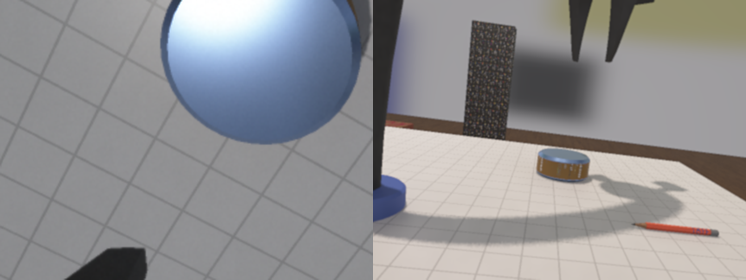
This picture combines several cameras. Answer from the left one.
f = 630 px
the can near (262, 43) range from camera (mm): 260
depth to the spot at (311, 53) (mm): 257
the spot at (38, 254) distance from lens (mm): 374
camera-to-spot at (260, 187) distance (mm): 329
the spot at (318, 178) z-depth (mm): 320
